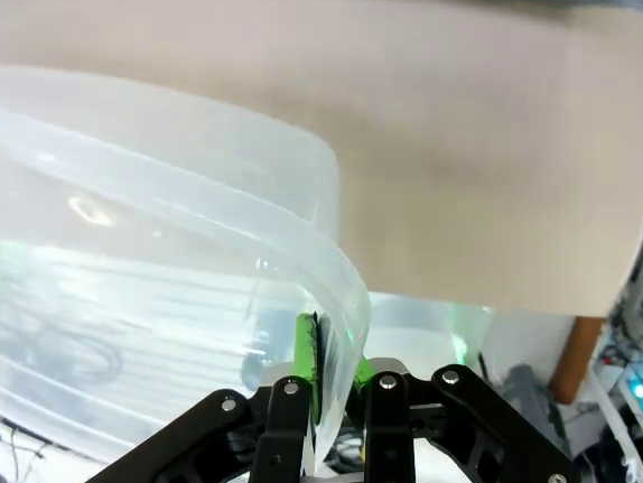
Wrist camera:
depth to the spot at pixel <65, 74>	29.6cm
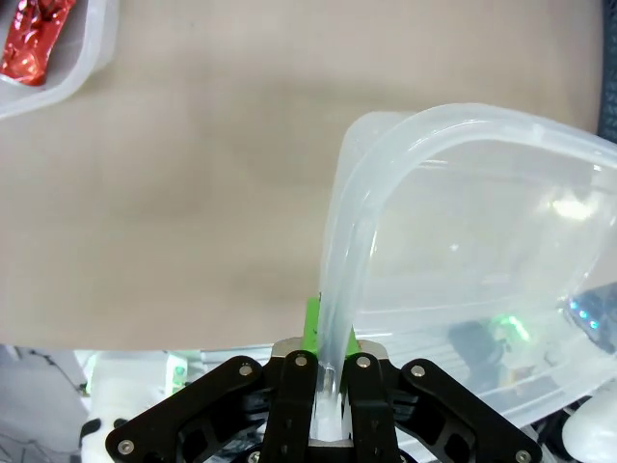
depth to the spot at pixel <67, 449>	158.8cm
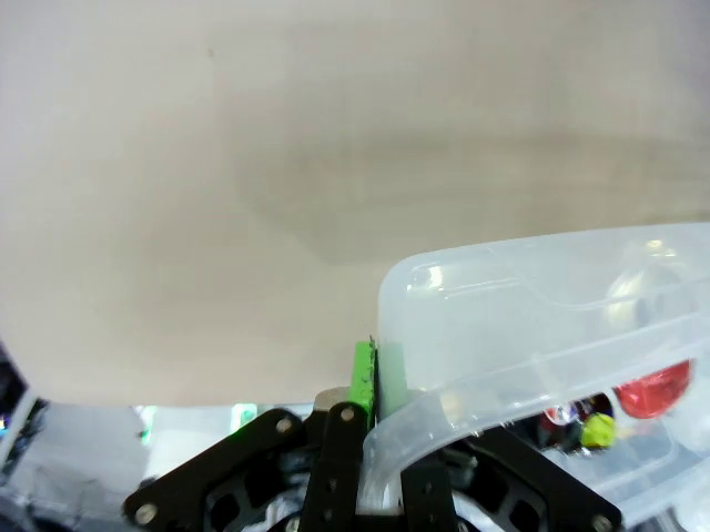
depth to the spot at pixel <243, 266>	31.8cm
